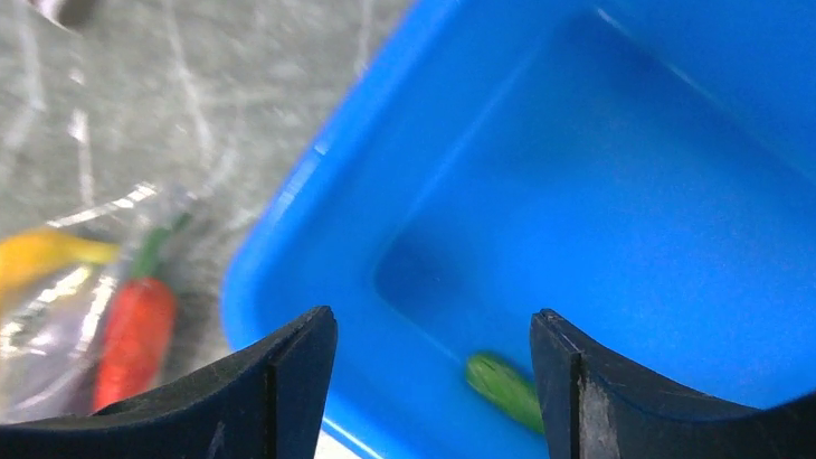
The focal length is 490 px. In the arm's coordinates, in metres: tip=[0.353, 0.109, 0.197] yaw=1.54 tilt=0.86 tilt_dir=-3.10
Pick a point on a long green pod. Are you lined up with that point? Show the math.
Long green pod: at (492, 376)
Spot straight below the gripper: (464, 280)
Gap right in the picture ≈ 0.019 m
Gap up in the picture ≈ -0.060 m
Picture right, in the arm's axes = (cos(yaw), sin(yaw)) = (cos(1.54), sin(1.54)) = (0.031, 1.000)
Picture up, in the arm's axes = (-sin(yaw), cos(yaw)) = (-1.000, 0.031)
Move = gap right × picture right + gap up × picture up = 0.019 × (0.031, 1.000) + (-0.060) × (-1.000, 0.031) = (0.061, 0.017) m
Target = tip + move = (0.353, 0.109) + (0.061, 0.017) = (0.414, 0.126) m
Length of the move = √(0.061² + 0.017²) = 0.063 m
Lined up (within 0.02 m)? 0.063 ≥ 0.02, so no
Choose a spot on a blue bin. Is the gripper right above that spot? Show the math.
Blue bin: at (620, 158)
Spot straight below the gripper: (464, 280)
Gap right in the picture ≈ 0.104 m
Gap up in the picture ≈ 0.082 m
Picture right, in the arm's axes = (cos(yaw), sin(yaw)) = (cos(1.54), sin(1.54)) = (0.031, 1.000)
Picture up, in the arm's axes = (-sin(yaw), cos(yaw)) = (-1.000, 0.031)
Move = gap right × picture right + gap up × picture up = 0.104 × (0.031, 1.000) + 0.082 × (-1.000, 0.031) = (-0.079, 0.107) m
Target = tip + move = (0.353, 0.109) + (-0.079, 0.107) = (0.274, 0.216) m
Length of the move = √((-0.079)² + 0.107²) = 0.133 m
Lined up (within 0.02 m)? 0.133 ≥ 0.02, so no
